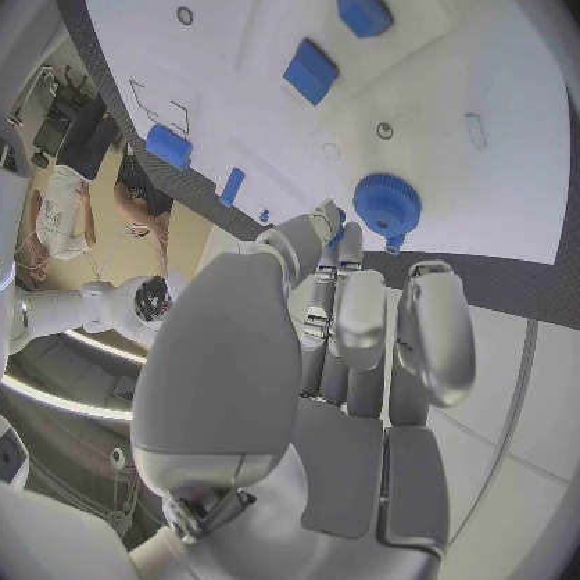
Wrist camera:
Question: Which would the camera see as farther away: the gear at (387, 207) or the surface at (305, 158)? Format: JSON
Answer: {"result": "surface at (305, 158)"}

Question: Would you say the surface at (404, 128) or the surface at (305, 167) is farther from the camera? Format: JSON
Answer: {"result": "surface at (305, 167)"}

Question: Measure the straight-line distance from the surface at (305, 158) to the gear at (387, 207). Answer in mm. Format: JSON
Answer: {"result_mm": 79}

Question: Is it the surface at (242, 199) or the surface at (207, 183) that's closer to the camera? Format: JSON
Answer: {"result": "surface at (242, 199)"}

Question: Find which of the surface at (276, 86) and the surface at (371, 222) lies farther from the camera. Format: JSON
Answer: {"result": "surface at (371, 222)"}

